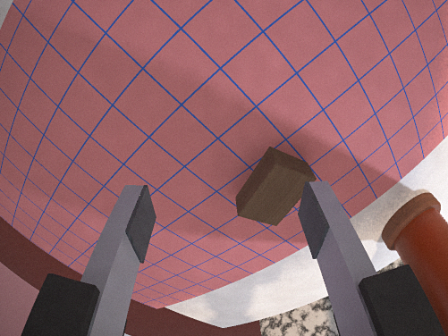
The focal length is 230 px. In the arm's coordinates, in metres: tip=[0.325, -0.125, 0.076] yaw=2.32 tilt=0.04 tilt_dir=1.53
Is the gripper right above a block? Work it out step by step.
Block: at (273, 188)
Where the gripper would land: (222, 142)
Offset right in the picture ≈ 0.032 m
Offset up in the picture ≈ -0.024 m
Picture right, in the arm's axes = (cos(yaw), sin(yaw)) = (cos(2.32), sin(2.32)) = (-0.681, 0.732)
Picture up, in the arm's axes = (-sin(yaw), cos(yaw)) = (-0.732, -0.681)
Move = offset right × picture right + offset up × picture up = 0.032 × (-0.681, 0.732) + (-0.024) × (-0.732, -0.681) = (-0.004, 0.040) m
New position = tip + move = (0.325, -0.125) + (-0.004, 0.040) = (0.321, -0.085) m
Distance to move = √((-0.004)² + 0.040²) = 0.040 m
Lined up (within 0.02 m)? 0.040 ≥ 0.02, so no
